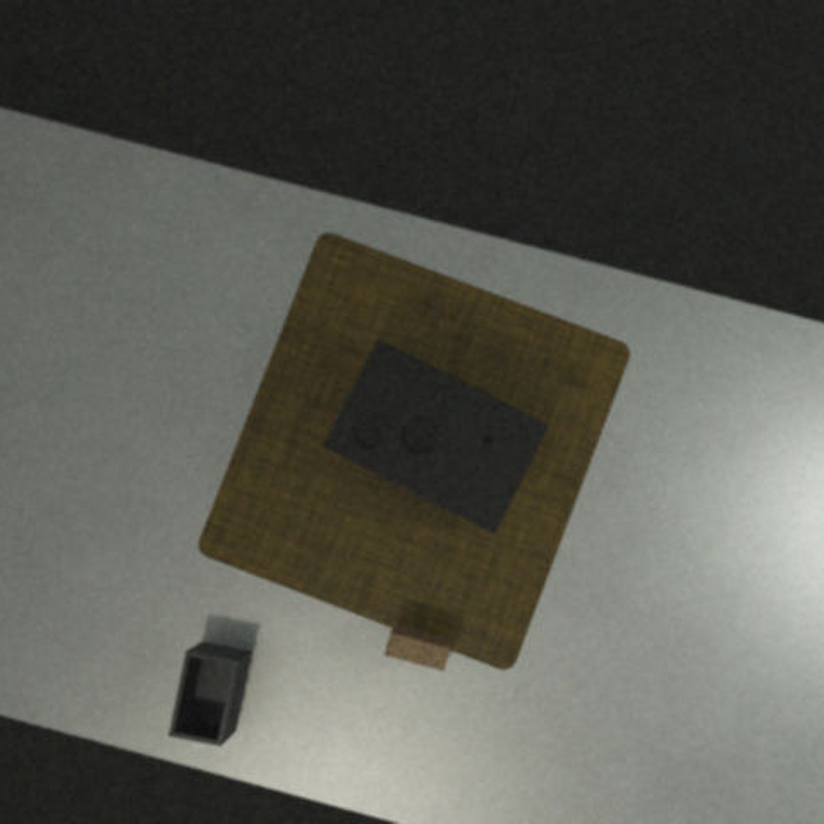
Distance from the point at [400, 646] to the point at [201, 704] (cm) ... 19.2 cm
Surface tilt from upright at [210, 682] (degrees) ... 90°
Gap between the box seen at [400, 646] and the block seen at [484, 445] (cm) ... 10.5 cm
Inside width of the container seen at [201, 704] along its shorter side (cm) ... 3.8 cm
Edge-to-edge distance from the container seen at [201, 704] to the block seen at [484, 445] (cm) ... 19.4 cm
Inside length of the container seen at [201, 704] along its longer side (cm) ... 6.4 cm
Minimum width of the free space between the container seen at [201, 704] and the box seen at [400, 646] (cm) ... 12.2 cm
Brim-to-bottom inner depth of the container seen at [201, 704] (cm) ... 4.0 cm
